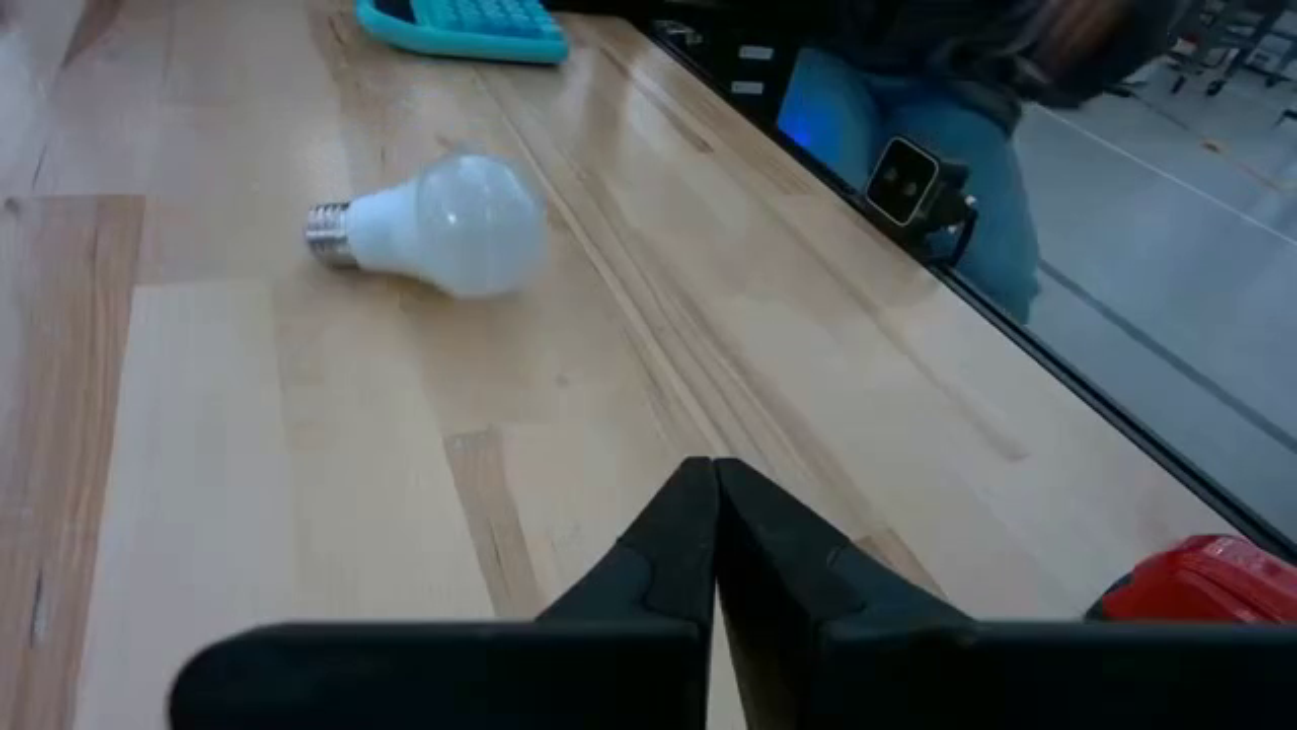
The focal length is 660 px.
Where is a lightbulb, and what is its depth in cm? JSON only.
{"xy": [448, 230], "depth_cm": 24.9}
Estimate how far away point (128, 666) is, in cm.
15.4
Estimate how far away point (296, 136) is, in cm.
35.2
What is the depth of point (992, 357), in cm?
33.2
